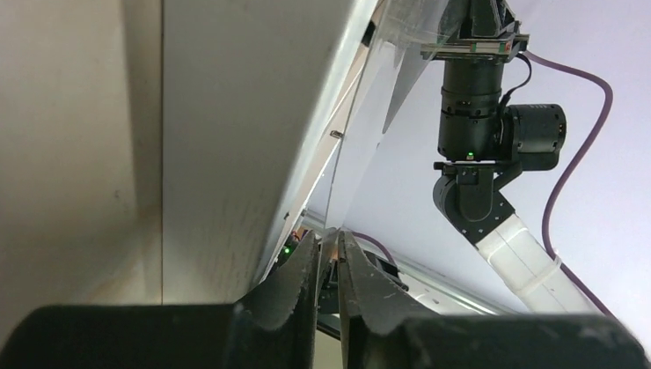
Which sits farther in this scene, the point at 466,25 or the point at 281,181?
the point at 466,25

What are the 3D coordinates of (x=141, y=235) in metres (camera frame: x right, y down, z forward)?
(-0.039, 0.011, 0.081)

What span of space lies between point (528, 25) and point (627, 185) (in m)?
0.305

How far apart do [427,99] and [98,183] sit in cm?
60.0

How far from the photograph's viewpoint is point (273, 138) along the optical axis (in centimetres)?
6.2

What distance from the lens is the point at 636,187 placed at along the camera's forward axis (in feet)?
1.899

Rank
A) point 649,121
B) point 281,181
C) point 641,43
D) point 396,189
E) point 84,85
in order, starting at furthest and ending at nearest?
point 396,189 → point 649,121 → point 641,43 → point 281,181 → point 84,85

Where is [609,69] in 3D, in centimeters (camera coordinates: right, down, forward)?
(37.6, -15.3, 49.7)

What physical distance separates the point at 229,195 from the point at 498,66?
36.3cm

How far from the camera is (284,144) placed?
0.204 feet

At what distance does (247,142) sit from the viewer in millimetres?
64

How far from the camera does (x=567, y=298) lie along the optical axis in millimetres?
404

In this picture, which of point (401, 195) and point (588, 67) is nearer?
point (588, 67)

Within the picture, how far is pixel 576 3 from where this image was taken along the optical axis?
1.527 ft

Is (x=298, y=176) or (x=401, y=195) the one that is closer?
(x=298, y=176)

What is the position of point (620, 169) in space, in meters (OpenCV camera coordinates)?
(0.451, -0.023, 0.570)

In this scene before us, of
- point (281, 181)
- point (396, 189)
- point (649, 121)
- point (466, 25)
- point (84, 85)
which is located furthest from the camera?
point (396, 189)

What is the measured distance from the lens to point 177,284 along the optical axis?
4.19 inches

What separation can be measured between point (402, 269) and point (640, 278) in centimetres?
43.2

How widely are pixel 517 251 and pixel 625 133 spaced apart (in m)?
0.298

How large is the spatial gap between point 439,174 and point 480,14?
39.0 cm

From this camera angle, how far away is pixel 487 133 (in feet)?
1.289

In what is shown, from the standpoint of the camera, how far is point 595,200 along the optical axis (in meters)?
0.612
